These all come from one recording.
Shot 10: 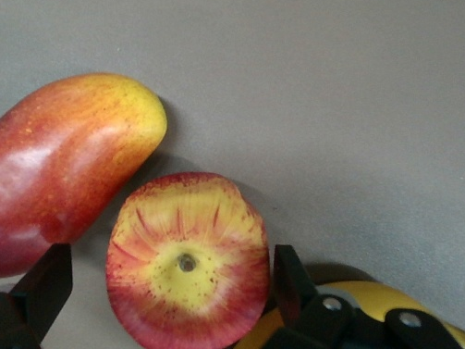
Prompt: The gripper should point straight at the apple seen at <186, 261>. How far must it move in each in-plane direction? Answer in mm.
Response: 7 mm right, then 16 mm up

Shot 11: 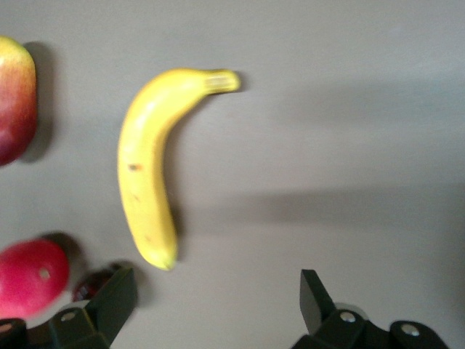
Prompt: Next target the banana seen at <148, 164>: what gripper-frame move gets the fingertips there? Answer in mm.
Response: 62 mm left, then 67 mm up, then 77 mm forward

